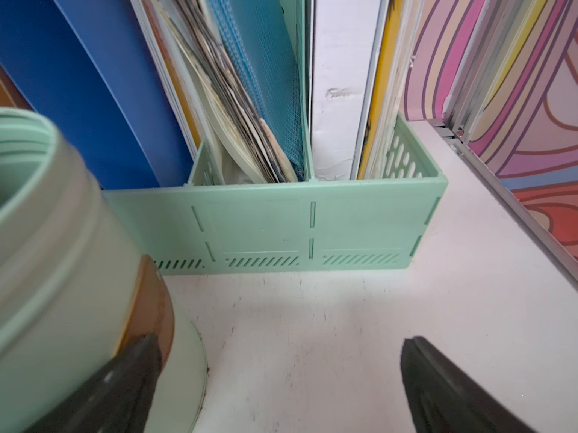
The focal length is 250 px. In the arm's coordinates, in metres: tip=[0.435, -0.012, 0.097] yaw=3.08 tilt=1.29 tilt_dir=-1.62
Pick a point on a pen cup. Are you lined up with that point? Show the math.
Pen cup: at (15, 236)
Where the gripper would land if it went straight down: (293, 409)
Error right in the image ≈ -0.065 m
Error up in the image ≈ 0.004 m
Image right, in the arm's axes = (cos(yaw), sin(yaw)) = (cos(3.08), sin(3.08)) = (-0.998, 0.062)
Image up, in the arm's axes = (-sin(yaw), cos(yaw)) = (-0.062, -0.998)
Move = error right · image right + error up · image up = -0.065 · (-0.998, 0.062) + 0.004 · (-0.062, -0.998) = (0.065, -0.008) m
New position = tip + move = (0.435, -0.012) + (0.065, -0.008) = (0.500, -0.020) m
Distance to move = √(0.065² + (-0.008)²) = 0.065 m
Lined up (within 0.02 m)? 0.065 ≥ 0.02, so no
